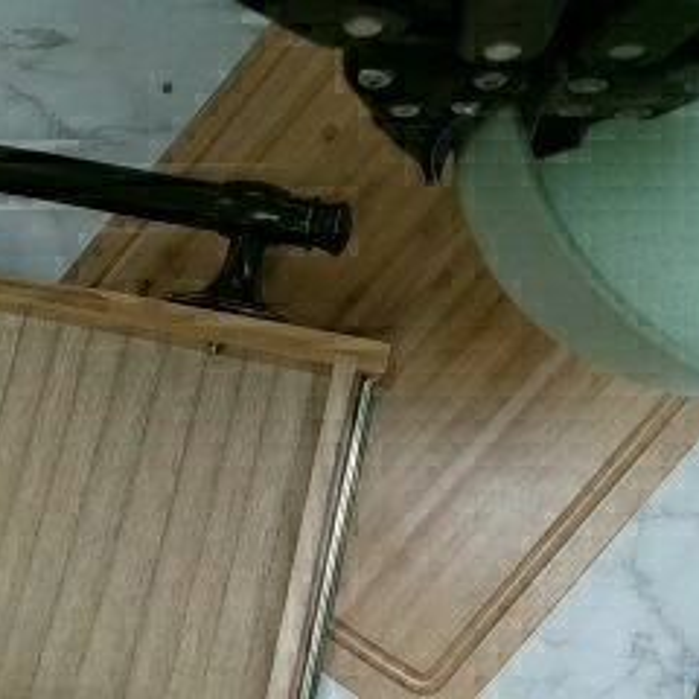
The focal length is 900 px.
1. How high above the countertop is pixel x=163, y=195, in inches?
3 inches
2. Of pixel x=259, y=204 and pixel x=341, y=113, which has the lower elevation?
Pixel x=341, y=113
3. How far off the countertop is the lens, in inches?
18 inches
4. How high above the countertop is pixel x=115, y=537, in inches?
1 inch
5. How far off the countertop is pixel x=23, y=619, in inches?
1 inch
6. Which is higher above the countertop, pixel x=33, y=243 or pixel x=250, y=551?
Pixel x=250, y=551
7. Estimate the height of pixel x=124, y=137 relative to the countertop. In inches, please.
0 inches
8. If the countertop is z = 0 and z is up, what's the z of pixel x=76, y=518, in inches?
1 inch
